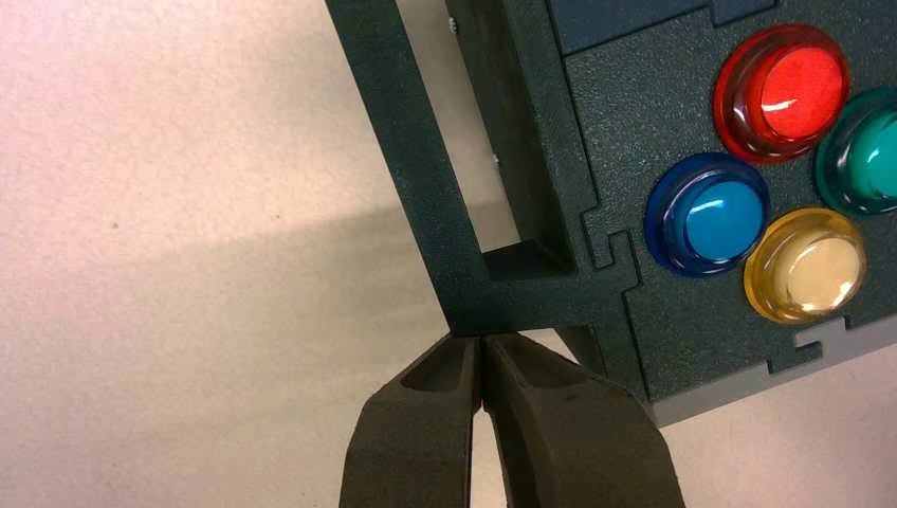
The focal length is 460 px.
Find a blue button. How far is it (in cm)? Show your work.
Location: (709, 216)
Endpoints: (673, 271), (737, 159)
Size in the image = √((737 - 673)² + (271 - 159)²) = 129 px
Physical size ≈ 3.2 cm
Depth = focal length · physical size / size in the image = 460 · 3.2 / 129 = 11.4 cm
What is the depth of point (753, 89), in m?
0.106
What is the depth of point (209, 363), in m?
0.209
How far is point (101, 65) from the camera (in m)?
0.175
